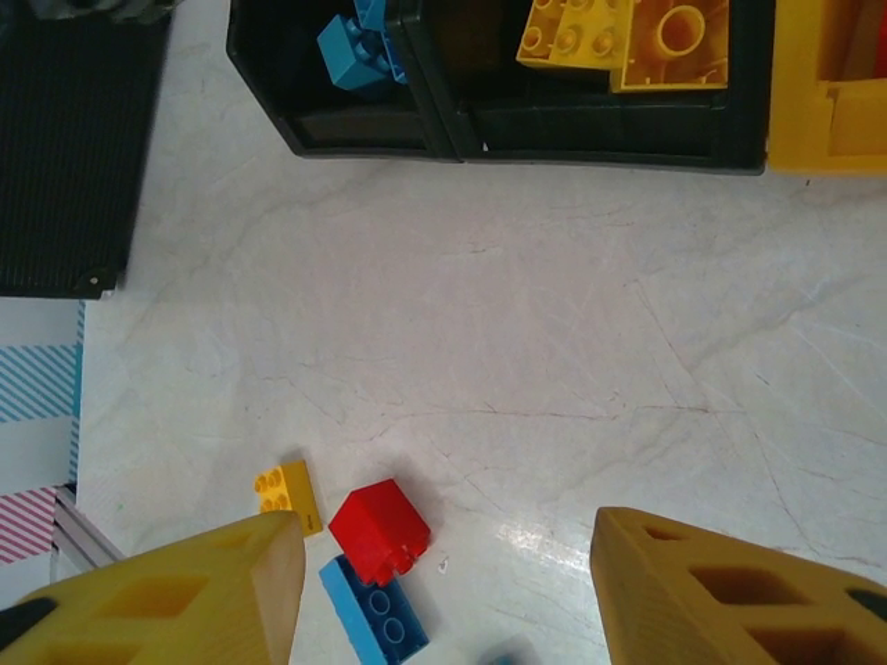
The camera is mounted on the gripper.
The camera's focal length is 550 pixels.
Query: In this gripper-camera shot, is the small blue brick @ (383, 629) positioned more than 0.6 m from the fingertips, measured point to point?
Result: no
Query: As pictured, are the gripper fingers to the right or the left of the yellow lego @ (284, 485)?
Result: right
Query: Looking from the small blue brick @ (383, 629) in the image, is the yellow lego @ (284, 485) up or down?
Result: up
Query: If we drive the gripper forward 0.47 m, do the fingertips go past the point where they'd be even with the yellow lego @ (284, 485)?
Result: yes
